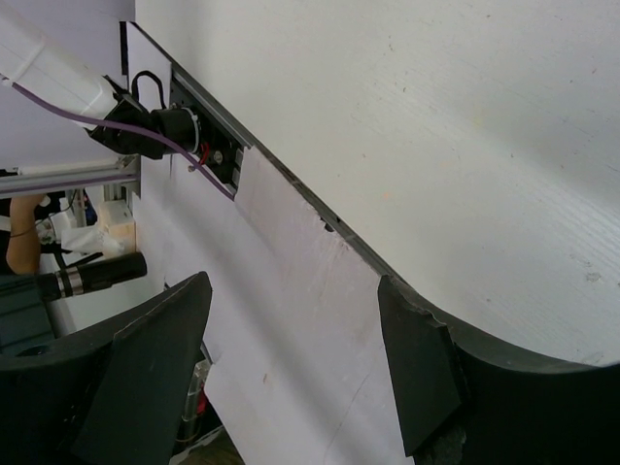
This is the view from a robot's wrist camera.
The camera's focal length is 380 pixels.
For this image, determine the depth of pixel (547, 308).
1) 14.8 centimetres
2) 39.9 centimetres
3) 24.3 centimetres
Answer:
3) 24.3 centimetres
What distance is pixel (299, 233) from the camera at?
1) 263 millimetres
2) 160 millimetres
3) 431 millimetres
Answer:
3) 431 millimetres
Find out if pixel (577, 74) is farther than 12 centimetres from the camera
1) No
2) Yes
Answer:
2) Yes
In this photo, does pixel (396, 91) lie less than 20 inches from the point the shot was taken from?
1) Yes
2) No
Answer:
1) Yes
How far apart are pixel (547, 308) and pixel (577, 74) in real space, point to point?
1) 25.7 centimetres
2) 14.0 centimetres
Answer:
2) 14.0 centimetres
